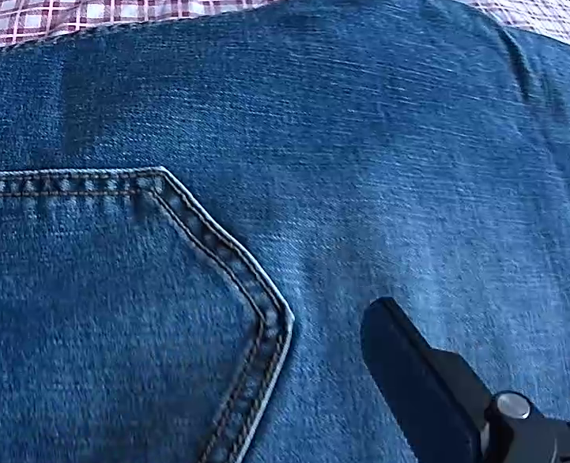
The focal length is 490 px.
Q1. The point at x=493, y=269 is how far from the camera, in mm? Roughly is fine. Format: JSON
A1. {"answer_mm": 150}

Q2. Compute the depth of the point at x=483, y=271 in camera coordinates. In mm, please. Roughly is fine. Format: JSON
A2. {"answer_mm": 148}

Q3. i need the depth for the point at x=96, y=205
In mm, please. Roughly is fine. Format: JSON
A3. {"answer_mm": 124}

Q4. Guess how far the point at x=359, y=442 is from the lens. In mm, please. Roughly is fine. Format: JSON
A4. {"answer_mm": 116}

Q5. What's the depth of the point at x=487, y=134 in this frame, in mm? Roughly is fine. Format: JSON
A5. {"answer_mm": 171}

